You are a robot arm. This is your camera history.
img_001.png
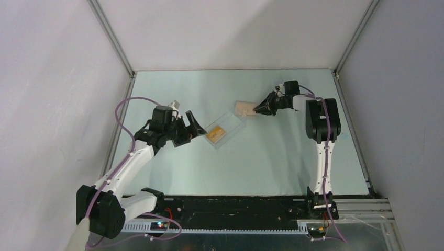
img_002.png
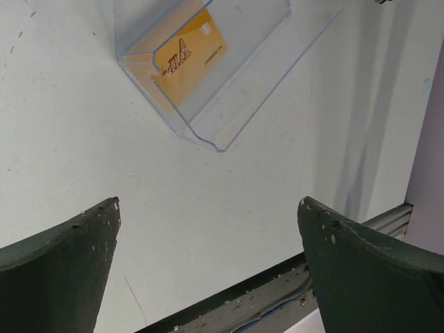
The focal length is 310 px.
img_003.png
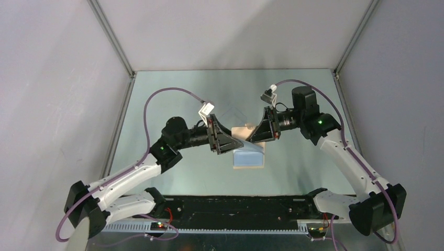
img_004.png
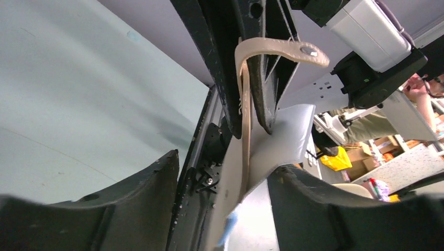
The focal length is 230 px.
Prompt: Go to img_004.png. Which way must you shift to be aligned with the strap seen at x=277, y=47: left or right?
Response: right

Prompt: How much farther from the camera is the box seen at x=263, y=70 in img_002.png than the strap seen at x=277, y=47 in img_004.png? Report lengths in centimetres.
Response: 20.3 cm

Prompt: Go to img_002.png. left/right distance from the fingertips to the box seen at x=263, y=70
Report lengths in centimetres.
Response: right: 5.9 cm

